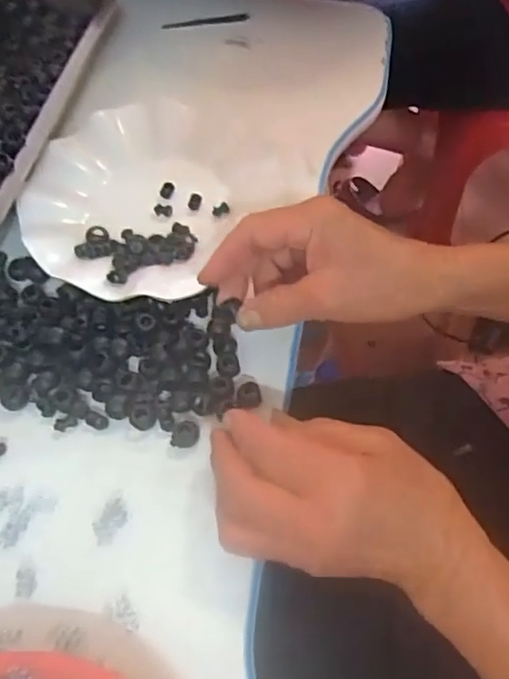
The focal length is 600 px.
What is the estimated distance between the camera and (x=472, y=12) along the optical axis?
73.1 centimetres

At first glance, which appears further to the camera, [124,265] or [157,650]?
[124,265]

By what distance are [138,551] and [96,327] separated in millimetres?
142

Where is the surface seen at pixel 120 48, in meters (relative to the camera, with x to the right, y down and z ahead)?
(-0.121, -0.273, 0.574)

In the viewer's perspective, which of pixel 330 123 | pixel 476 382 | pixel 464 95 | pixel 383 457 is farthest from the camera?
pixel 464 95

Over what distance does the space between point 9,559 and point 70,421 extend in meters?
0.080

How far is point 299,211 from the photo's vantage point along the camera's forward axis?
0.342m

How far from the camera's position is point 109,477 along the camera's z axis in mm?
367

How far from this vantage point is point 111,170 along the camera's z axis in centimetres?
48.5

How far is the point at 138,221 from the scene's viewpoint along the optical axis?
46.4 centimetres

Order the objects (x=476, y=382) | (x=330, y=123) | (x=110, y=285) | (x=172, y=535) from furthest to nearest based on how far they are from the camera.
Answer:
(x=330, y=123), (x=476, y=382), (x=110, y=285), (x=172, y=535)

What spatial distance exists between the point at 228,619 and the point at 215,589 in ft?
0.054

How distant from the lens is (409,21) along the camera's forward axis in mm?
755

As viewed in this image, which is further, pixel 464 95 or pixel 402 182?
pixel 402 182

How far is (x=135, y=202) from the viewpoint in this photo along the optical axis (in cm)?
47.1

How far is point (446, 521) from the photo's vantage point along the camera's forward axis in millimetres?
298

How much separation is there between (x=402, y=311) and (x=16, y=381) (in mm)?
241

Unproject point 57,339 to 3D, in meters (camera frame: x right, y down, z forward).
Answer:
(-0.119, -0.001, 0.394)

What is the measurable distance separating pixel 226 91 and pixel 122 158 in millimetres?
107

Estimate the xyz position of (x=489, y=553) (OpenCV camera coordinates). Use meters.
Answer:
(0.121, 0.110, 0.299)

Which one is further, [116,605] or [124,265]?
[124,265]

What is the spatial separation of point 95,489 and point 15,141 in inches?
9.91

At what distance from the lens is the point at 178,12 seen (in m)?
0.581
